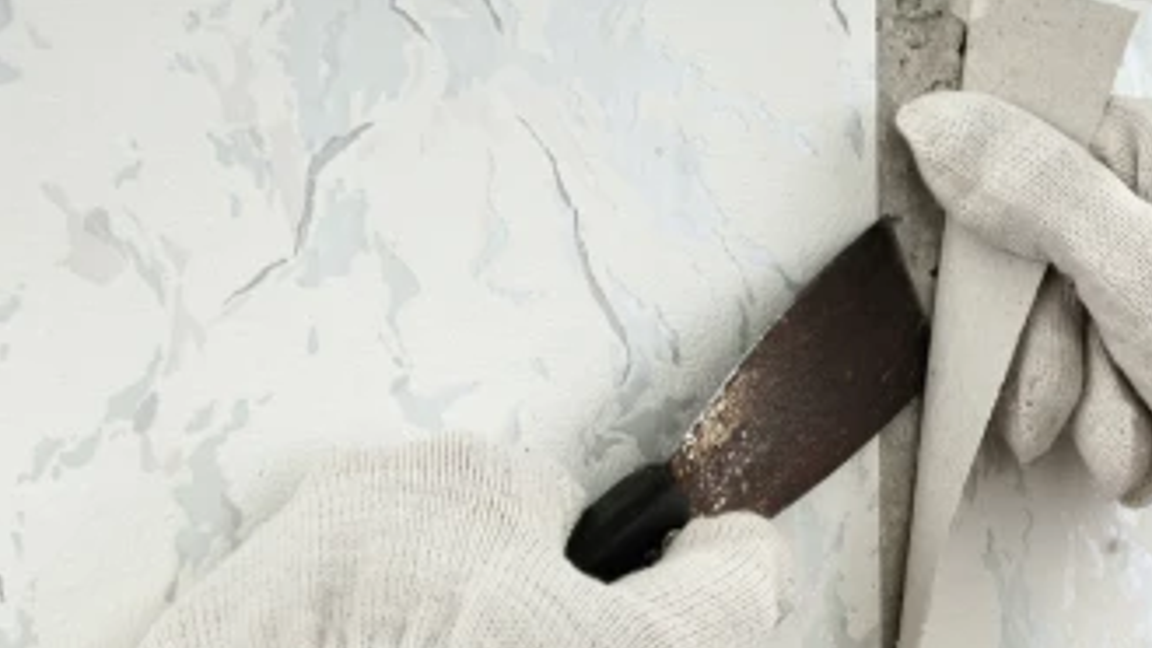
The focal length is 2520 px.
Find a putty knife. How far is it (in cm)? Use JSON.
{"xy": [779, 411], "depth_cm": 67.9}
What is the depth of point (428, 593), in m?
0.58
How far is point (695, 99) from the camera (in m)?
0.69
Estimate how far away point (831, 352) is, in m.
0.69
